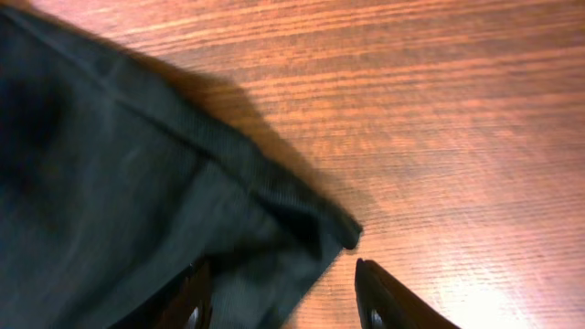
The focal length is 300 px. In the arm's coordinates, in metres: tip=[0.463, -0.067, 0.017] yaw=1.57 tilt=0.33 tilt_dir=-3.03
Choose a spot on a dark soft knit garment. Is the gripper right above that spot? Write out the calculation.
Dark soft knit garment: pixel (143, 191)
Spot straight below the gripper: (291, 245)
Error right in the picture ≈ -0.061 m
Error up in the picture ≈ 0.021 m
Picture right, in the arm's axes = (cos(yaw), sin(yaw)) = (cos(1.57), sin(1.57)) = (0.001, 1.000)
Picture up, in the arm's axes = (-sin(yaw), cos(yaw)) = (-1.000, 0.001)
Move = error right × picture right + error up × picture up = -0.061 × (0.001, 1.000) + 0.021 × (-1.000, 0.001) = (-0.021, -0.061) m
New position = tip + move = (0.463, -0.067) + (-0.021, -0.061) = (0.442, -0.128) m
Length of the move = √((-0.021)² + (-0.061)²) = 0.065 m
Lined up (within 0.02 m)? 0.065 ≥ 0.02, so no
